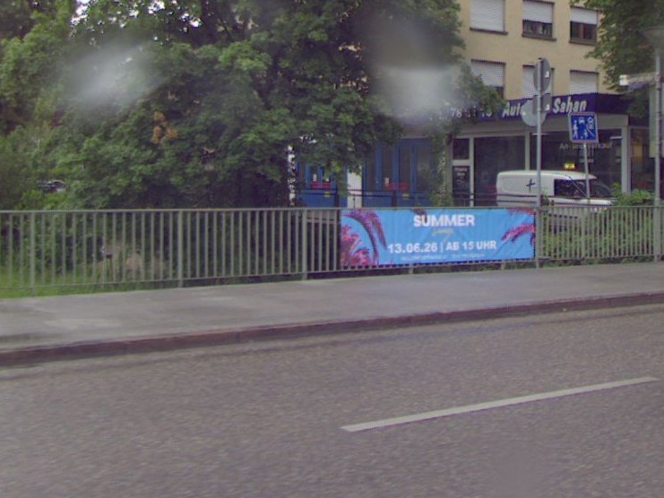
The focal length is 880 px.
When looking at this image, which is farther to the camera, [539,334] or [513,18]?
[513,18]

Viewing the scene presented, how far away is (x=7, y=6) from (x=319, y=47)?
28.4 metres

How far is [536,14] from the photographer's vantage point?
1520 inches

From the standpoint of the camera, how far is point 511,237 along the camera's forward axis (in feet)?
49.8

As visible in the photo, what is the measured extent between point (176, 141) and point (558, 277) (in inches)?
369

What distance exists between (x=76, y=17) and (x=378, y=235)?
18.5 meters

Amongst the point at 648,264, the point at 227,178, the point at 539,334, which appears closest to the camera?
the point at 539,334

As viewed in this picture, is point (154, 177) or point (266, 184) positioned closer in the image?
point (154, 177)

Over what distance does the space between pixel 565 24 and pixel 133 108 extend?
1077 inches

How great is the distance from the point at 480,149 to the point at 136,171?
86.9 ft

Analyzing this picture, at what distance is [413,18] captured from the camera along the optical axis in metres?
20.9

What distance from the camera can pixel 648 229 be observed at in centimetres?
1752

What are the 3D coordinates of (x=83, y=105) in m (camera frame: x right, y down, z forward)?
(-6.53, -3.62, 22.48)

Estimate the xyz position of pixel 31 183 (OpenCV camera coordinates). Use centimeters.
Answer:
(-1382, -291, 3953)

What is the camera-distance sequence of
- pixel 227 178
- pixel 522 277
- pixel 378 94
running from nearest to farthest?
pixel 522 277
pixel 378 94
pixel 227 178

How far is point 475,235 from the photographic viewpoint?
14.7 m

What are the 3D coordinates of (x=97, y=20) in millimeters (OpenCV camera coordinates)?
(-6691, -6247, 24209)

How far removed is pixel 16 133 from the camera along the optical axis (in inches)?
1666

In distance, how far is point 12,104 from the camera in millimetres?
46019

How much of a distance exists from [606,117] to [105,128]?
16.6 meters

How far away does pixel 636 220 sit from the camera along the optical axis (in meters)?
19.0

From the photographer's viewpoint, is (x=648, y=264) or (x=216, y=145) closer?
(x=648, y=264)

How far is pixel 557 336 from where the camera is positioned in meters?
8.83
